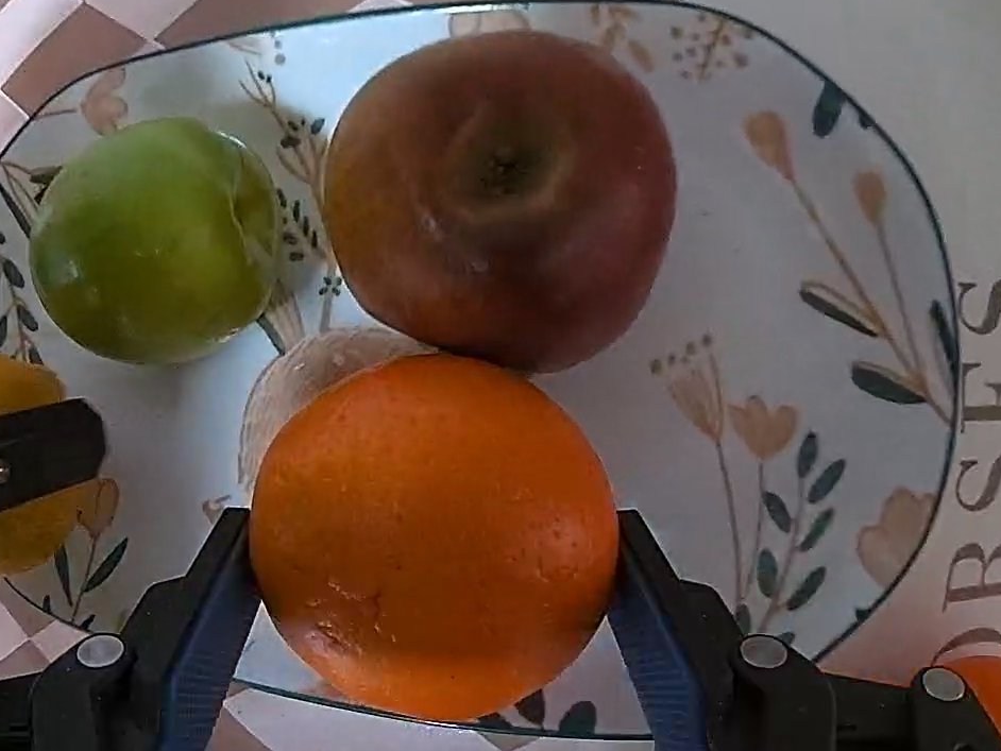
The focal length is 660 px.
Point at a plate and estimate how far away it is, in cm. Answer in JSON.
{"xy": [773, 409], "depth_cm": 12.9}
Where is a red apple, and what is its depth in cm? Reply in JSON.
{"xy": [501, 174], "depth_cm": 9.4}
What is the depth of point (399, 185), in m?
0.10
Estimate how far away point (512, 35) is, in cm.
9.7
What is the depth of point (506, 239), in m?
0.10
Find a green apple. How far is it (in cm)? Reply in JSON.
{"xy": [158, 226], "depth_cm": 11.8}
